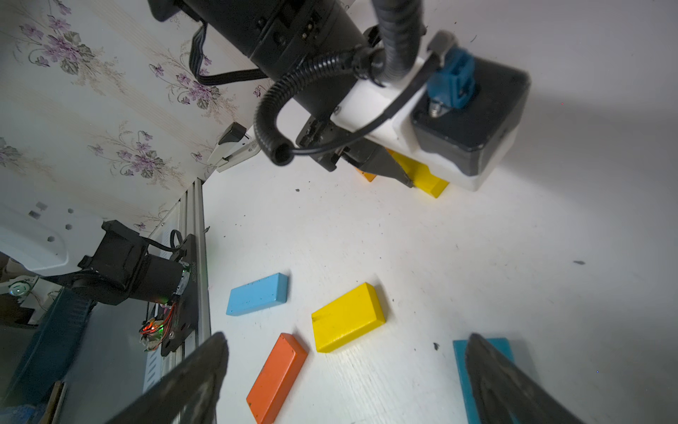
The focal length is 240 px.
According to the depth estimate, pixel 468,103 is 9.2 cm from the camera.
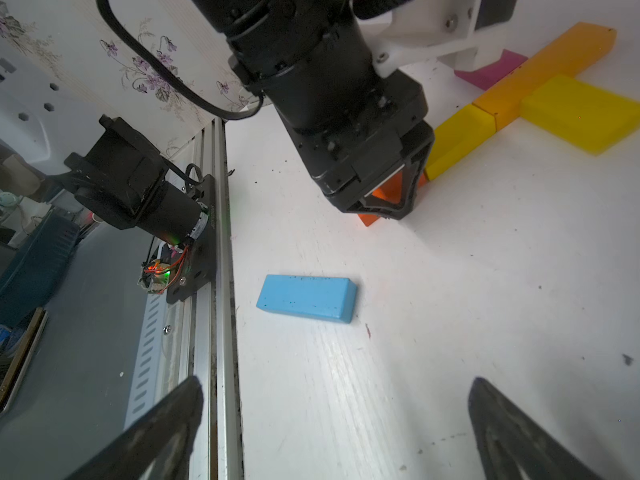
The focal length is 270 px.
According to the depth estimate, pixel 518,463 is 6.9 cm from the camera.
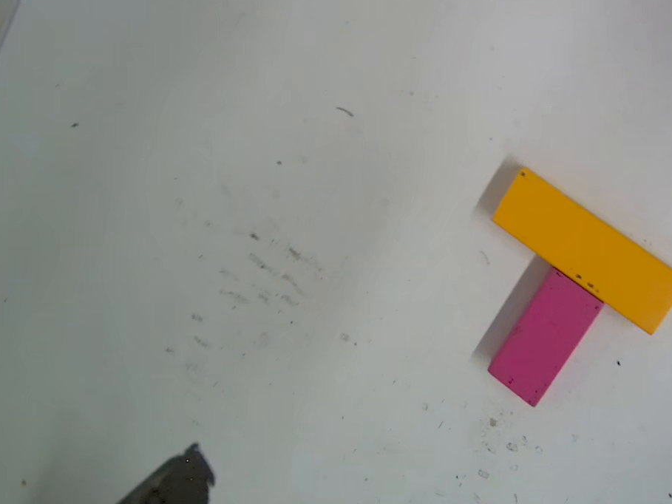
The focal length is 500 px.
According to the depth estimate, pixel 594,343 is 23.2 cm from the camera.
